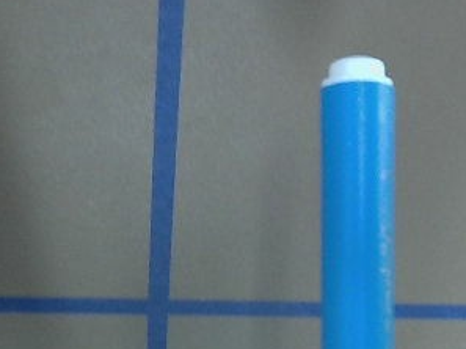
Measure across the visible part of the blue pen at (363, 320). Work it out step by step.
Real size ≈ 1.3 cm
Opposite edges: (322, 320), (393, 320)
Size in the image = 393 - 322 = 71 px
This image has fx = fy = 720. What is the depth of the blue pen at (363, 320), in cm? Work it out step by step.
Distance = focal length · real size / size in the image = 720 · 1.3 / 71 = 13.2 cm
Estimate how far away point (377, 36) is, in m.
0.30
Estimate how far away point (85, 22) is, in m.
0.29
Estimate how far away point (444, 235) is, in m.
0.36
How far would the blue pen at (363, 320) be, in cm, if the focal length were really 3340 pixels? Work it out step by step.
Distance = focal length · real size / size in the image = 3340 · 1.3 / 71 = 61.2 cm
